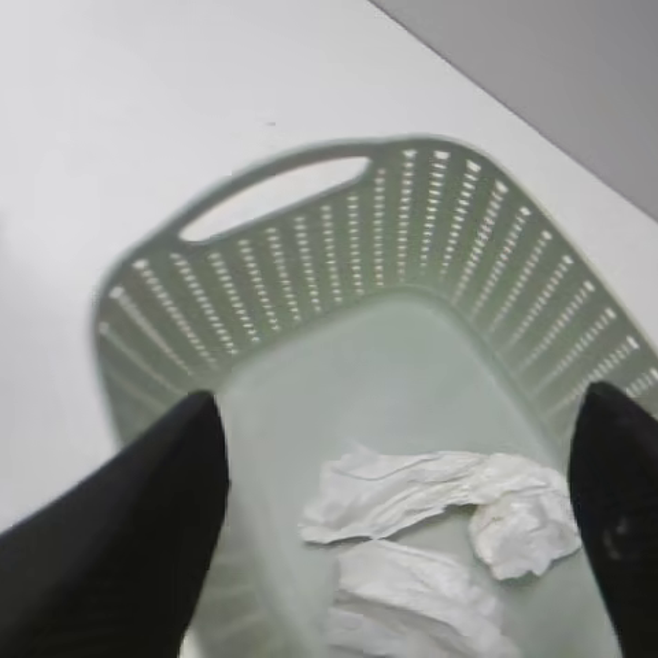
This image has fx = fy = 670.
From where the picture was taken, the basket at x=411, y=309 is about 11 inches away.
